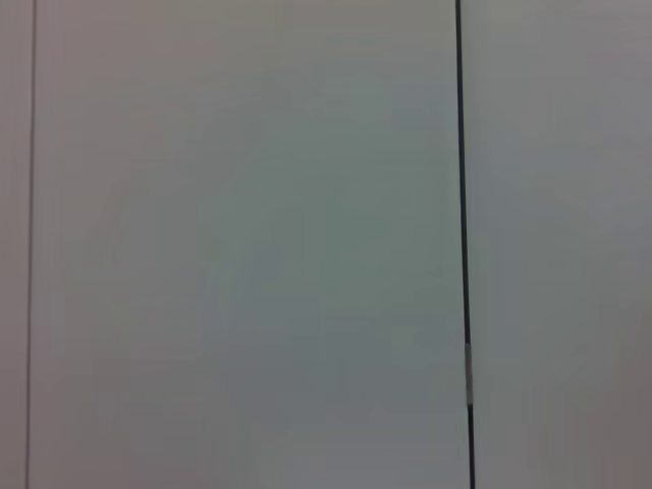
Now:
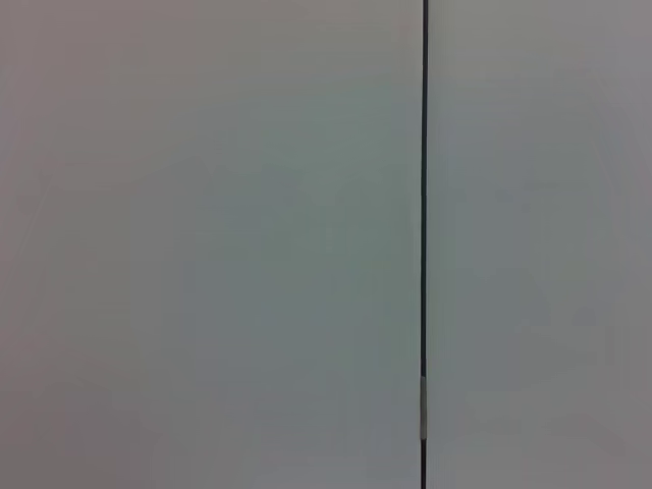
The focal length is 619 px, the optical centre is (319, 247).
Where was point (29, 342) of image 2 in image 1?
[87, 324]
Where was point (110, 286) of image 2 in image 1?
[160, 267]
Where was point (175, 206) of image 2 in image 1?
[218, 187]
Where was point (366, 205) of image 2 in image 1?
[404, 176]
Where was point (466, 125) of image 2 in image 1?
[502, 90]
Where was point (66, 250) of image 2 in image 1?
[117, 234]
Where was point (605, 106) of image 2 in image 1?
[645, 62]
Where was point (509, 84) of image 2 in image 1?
[546, 45]
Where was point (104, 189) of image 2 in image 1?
[149, 175]
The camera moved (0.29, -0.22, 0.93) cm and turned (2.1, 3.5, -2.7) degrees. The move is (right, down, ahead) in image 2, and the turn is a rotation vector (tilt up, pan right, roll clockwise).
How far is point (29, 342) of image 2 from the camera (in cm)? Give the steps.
Match in image 1: (87, 324)
Lens distortion: small
With the camera's turn undone = (87, 324) rotated by (-2.1, -3.5, 2.7) degrees = (37, 337)
Parallax in x = 37 - 29 = 8 px, too small to triangulate
Estimated depth ≈ 50.6 cm
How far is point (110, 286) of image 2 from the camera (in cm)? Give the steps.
Match in image 1: (160, 267)
Lens distortion: small
With the camera's turn undone = (160, 267) rotated by (-2.1, -3.5, 2.7) degrees = (117, 282)
Parallax in x = 117 - 110 = 7 px, too small to triangulate
Estimated depth ≈ 49.7 cm
